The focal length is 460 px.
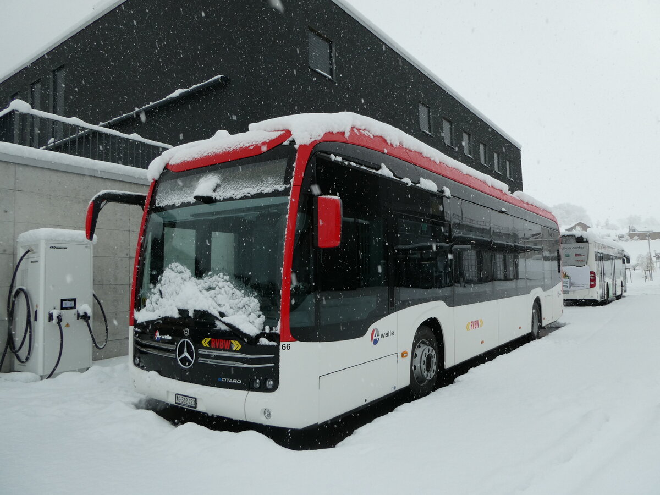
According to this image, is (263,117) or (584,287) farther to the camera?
(584,287)

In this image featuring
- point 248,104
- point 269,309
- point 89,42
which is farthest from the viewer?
point 89,42

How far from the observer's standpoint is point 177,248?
4812 mm

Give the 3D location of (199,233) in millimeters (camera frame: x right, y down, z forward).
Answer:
(-1313, -142, 4621)

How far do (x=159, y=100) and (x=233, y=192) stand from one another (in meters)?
11.1

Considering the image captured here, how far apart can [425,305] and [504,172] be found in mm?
25716

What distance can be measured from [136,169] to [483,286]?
693cm

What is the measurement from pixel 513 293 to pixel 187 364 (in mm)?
7240

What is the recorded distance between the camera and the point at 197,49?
1330cm

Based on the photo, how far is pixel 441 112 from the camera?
21.2 meters

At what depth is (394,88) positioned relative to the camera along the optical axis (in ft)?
57.1

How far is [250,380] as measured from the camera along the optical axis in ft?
13.3

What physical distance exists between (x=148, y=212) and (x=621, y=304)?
69.1 feet

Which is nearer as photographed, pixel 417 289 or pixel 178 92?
pixel 417 289

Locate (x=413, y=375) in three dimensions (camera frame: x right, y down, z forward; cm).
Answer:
(103, 158, 567)

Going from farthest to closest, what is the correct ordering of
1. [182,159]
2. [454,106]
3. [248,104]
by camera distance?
1. [454,106]
2. [248,104]
3. [182,159]

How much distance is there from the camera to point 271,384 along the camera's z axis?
3980 mm

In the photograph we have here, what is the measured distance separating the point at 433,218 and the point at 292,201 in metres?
2.87

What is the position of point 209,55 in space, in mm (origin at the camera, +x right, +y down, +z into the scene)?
(-3409, -5438, 12992)

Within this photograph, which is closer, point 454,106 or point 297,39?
point 297,39

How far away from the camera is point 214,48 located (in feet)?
42.2

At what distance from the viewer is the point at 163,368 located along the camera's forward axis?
4.69 meters

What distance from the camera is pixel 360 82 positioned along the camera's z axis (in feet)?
50.6
